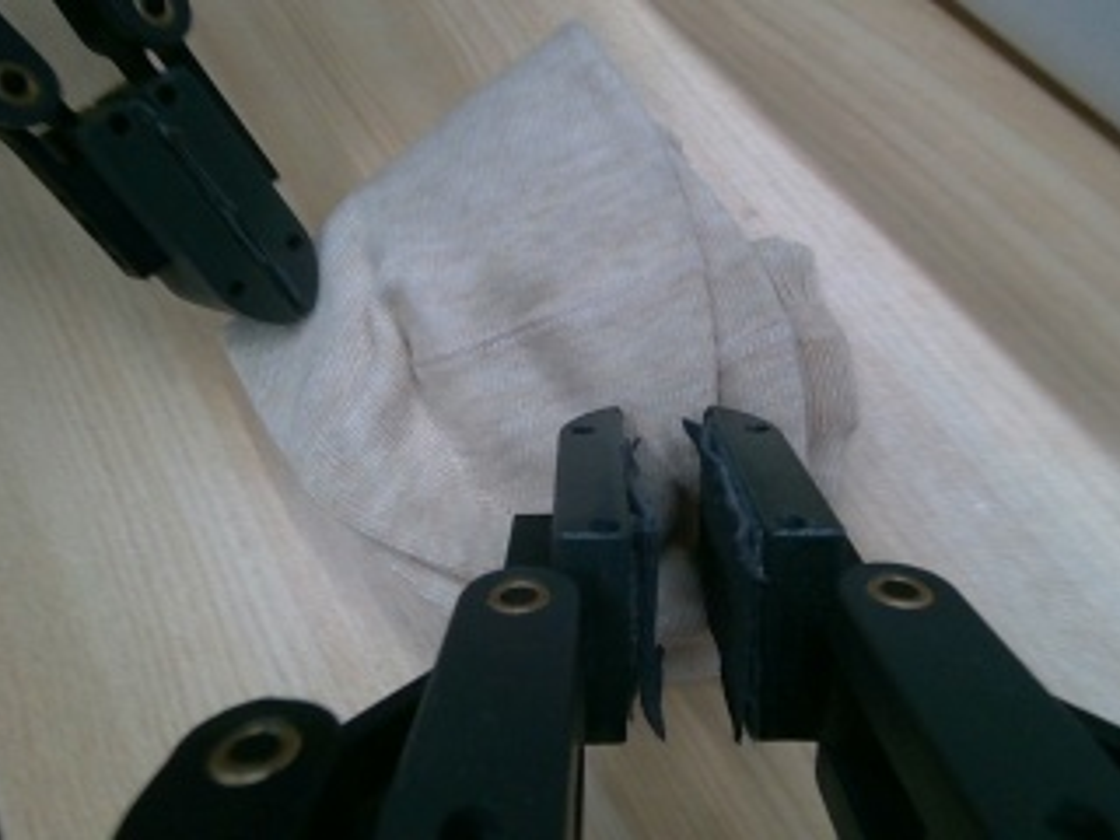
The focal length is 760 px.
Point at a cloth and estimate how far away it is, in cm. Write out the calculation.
Location: (554, 288)
Opposite edges: (396, 548), (725, 214)
Span in the image = sqrt((725 - 396)^2 + (548 - 214)^2) = 469 px
Actual span: about 6.2 cm
Distance from the camera = focal length * actual span / span in the image = 760 * 6.2 / 469 = 10.0 cm
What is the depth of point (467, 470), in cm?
10.1
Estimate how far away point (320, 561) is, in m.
0.127
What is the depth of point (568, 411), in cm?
9.8
